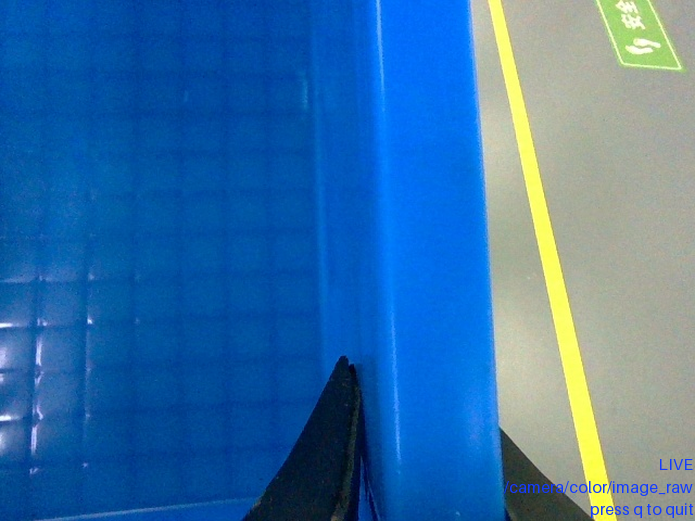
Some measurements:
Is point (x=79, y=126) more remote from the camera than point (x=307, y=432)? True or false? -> True.
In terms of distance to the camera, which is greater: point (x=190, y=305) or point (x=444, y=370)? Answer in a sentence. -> Of point (x=190, y=305) and point (x=444, y=370), the more distant from the viewpoint is point (x=190, y=305).
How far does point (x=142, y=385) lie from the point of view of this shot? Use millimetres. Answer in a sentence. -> From the look of it, point (x=142, y=385) is 205 millimetres from the camera.
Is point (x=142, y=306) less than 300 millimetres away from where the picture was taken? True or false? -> True.
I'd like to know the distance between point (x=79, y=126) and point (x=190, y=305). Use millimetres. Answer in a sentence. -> From point (x=79, y=126) to point (x=190, y=305) it is 112 millimetres.
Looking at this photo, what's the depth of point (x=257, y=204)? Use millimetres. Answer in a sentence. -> Relative to the camera, point (x=257, y=204) sits at a depth of 230 millimetres.
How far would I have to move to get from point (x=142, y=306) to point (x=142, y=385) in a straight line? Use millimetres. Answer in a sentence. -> In the real scene, point (x=142, y=306) and point (x=142, y=385) are separated by 38 millimetres, point to point.
